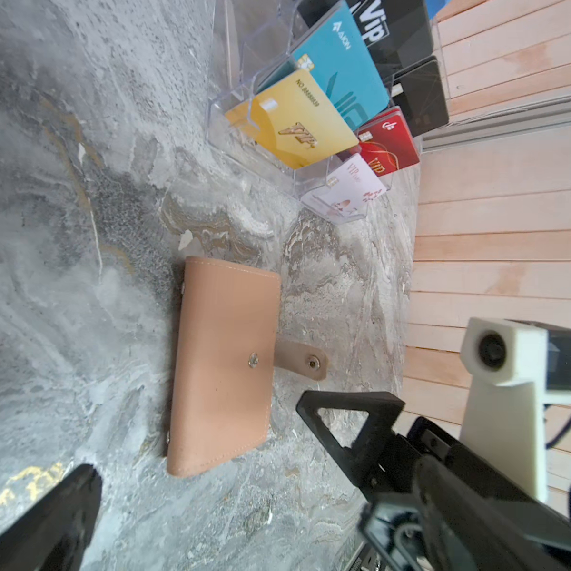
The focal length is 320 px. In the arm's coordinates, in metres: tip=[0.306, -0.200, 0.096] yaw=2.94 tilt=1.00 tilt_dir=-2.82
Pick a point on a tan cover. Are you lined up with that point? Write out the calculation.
Tan cover: pixel (231, 300)
Where the gripper would land if lowered vertically: (99, 412)
Offset right in the image ≈ 0.062 m
Offset up in the image ≈ 0.044 m
Image right, in the arm's axes = (cos(yaw), sin(yaw)) = (cos(2.94), sin(2.94)) = (-0.980, 0.200)
Image up, in the arm's axes = (-sin(yaw), cos(yaw)) = (-0.200, -0.980)
Move = offset right · image right + offset up · image up = 0.062 · (-0.980, 0.200) + 0.044 · (-0.200, -0.980) = (-0.070, -0.031) m
New position = tip + move = (0.306, -0.200) + (-0.070, -0.031) = (0.236, -0.231) m
Length of the move = √((-0.070)² + (-0.031)²) = 0.077 m
Lined up (within 0.02 m)? 0.077 ≥ 0.02, so no
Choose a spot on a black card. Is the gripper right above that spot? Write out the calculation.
Black card: pixel (392, 22)
Where the gripper would land if lowered vertically: (99, 412)
Offset right in the image ≈ 0.124 m
Offset up in the image ≈ 0.192 m
Image right, in the arm's axes = (cos(yaw), sin(yaw)) = (cos(2.94), sin(2.94)) = (-0.980, 0.200)
Image up, in the arm's axes = (-sin(yaw), cos(yaw)) = (-0.200, -0.980)
Move = offset right · image right + offset up · image up = 0.124 · (-0.980, 0.200) + 0.192 · (-0.200, -0.980) = (-0.160, -0.163) m
New position = tip + move = (0.306, -0.200) + (-0.160, -0.163) = (0.146, -0.363) m
Length of the move = √((-0.160)² + (-0.163)²) = 0.228 m
Lined up (within 0.02 m)? 0.228 ≥ 0.02, so no
